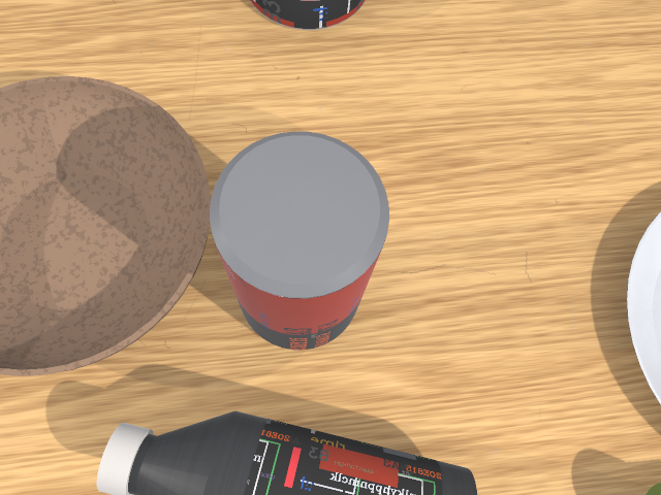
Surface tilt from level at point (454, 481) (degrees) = 52
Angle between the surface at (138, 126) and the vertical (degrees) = 41
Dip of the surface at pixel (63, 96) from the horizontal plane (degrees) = 62
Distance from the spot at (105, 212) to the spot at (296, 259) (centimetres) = 17
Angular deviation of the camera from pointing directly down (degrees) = 19
